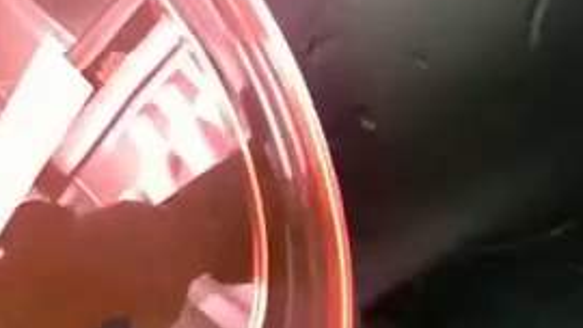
How far off is point [115, 78] from whoever took this picture?
=> It's roughly 106 mm from the lens.
How far off is point [340, 236] from whoever took this picture?
=> It's roughly 103 mm from the lens.
How far off is point [258, 223] from whoever took this picture?
=> It's roughly 105 mm from the lens.
How far off is point [206, 31] from whoever took this picture?
=> It's roughly 100 mm from the lens.
